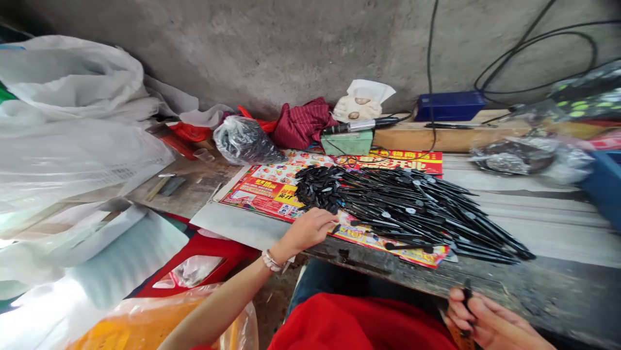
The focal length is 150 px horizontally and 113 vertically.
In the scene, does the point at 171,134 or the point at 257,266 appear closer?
the point at 257,266

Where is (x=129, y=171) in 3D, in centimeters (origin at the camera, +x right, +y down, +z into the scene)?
(-86.7, -1.4, 76.0)

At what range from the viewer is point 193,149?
0.71 metres

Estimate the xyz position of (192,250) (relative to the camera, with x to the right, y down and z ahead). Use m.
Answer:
(-0.450, 0.419, 0.621)

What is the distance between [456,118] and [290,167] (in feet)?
1.74

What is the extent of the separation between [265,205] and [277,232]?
0.365 feet

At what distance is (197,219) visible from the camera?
468mm

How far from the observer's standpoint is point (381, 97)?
0.48 m

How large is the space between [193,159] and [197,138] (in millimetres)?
133

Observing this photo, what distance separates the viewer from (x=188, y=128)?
0.67 metres

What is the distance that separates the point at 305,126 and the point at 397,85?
32.0cm

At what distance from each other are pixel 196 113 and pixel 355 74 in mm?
682

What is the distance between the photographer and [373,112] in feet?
1.61

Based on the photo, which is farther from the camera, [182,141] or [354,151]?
[182,141]

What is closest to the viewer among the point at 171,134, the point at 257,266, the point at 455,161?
the point at 257,266

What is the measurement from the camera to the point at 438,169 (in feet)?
1.46

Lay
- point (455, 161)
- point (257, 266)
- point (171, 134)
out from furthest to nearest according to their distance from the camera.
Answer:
point (171, 134)
point (455, 161)
point (257, 266)

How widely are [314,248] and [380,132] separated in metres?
0.47

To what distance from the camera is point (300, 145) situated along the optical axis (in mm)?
547

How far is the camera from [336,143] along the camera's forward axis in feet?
1.63

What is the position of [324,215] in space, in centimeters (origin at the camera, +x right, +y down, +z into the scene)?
(4.7, 12.1, 33.1)

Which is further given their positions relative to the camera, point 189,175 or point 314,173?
point 189,175

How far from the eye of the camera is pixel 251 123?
0.50m
